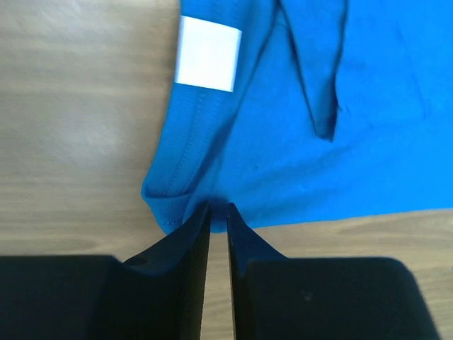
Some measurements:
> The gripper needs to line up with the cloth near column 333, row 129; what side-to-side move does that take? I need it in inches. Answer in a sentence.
Measured left/right from the fingertips, the cloth near column 333, row 129 sits 2 inches to the right.
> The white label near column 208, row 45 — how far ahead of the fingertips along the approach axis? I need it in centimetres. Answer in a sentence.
Looking down the gripper's axis, the fingertips are behind the white label near column 208, row 45 by 3 centimetres.
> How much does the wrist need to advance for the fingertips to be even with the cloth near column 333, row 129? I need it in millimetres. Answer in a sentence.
Projected onto the approach axis, the distance from the fingertips to the cloth near column 333, row 129 comes to 26 millimetres.
